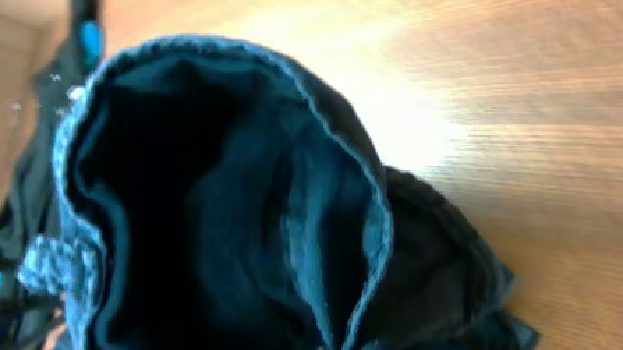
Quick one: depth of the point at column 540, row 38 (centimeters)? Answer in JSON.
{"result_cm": 18.9}
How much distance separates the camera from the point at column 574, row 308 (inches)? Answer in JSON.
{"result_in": 6.3}
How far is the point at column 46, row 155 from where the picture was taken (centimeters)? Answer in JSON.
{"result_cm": 60.8}
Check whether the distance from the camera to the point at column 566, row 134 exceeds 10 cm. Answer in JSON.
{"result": true}
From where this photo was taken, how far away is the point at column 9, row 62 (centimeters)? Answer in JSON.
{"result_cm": 90.9}
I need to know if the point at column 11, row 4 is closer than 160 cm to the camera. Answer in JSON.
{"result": true}
